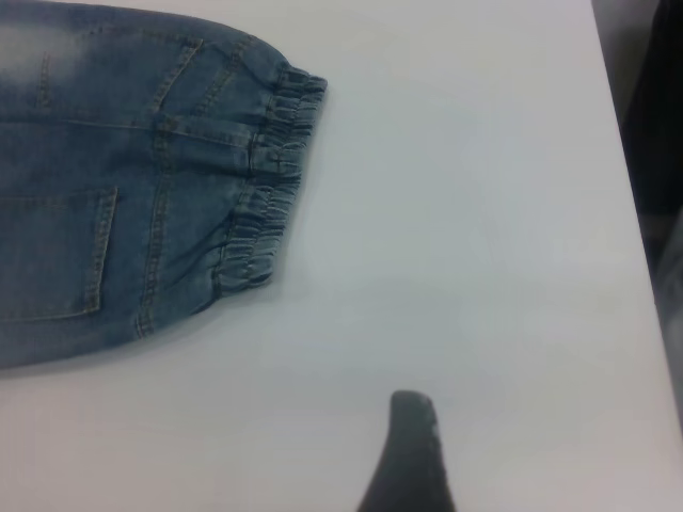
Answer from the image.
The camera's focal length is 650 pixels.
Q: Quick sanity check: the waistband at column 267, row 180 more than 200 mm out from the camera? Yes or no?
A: yes
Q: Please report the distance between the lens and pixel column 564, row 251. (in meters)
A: 0.468
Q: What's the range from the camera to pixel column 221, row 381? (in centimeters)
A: 42.9
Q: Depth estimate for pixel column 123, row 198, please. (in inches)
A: 20.2
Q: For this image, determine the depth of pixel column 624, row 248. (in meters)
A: 0.467
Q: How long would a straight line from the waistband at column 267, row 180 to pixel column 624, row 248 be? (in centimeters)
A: 26.8
